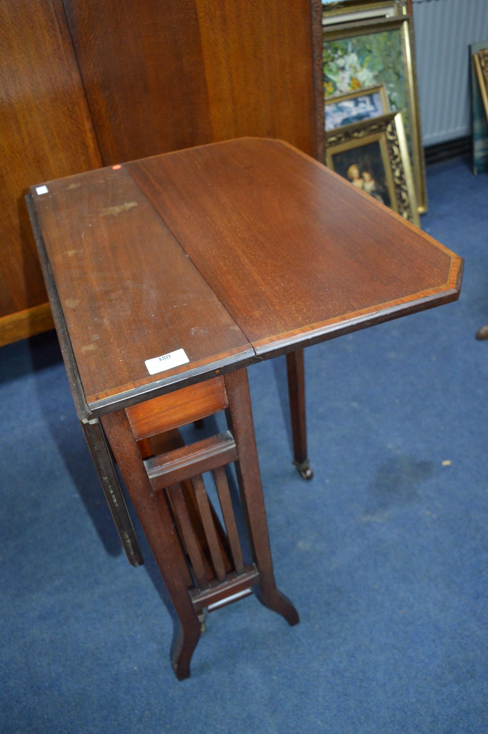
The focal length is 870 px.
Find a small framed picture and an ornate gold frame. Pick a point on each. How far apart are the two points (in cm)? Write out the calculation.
Small framed picture: at (376, 162), depth: about 274.7 cm
Ornate gold frame: at (409, 72), depth: about 270.6 cm
Gap across the image: about 28.9 cm
Depth gap = 274.7 - 270.6 = 4.1 cm
Straight-line distance = sqrt(gap across the image^2 + depth gap^2) = sqrt(28.9^2 + 4.1^2) = 29.2 cm
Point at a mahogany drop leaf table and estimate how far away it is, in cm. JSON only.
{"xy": [207, 321], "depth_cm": 136.5}
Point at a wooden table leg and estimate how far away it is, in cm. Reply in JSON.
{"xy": [156, 536], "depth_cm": 147.3}
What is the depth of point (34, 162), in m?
1.886
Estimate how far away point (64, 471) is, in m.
2.102
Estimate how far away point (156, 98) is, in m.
1.902
